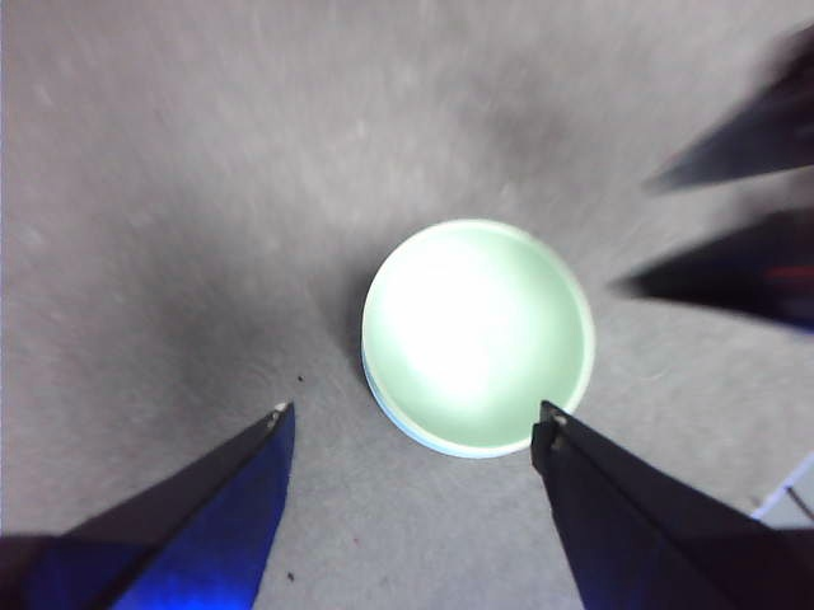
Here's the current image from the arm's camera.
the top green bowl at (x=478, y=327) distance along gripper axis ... 27 centimeters.
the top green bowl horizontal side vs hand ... Right.
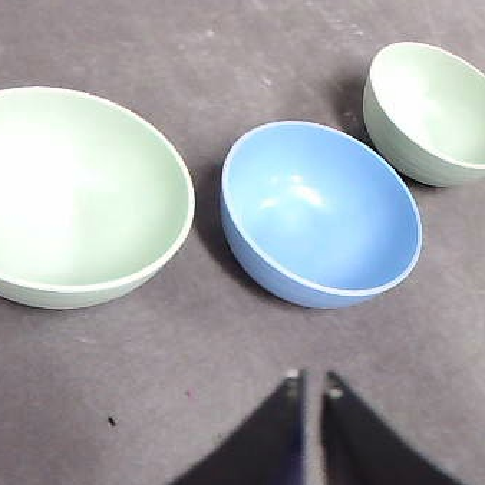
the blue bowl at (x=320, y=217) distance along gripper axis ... 33 centimeters.
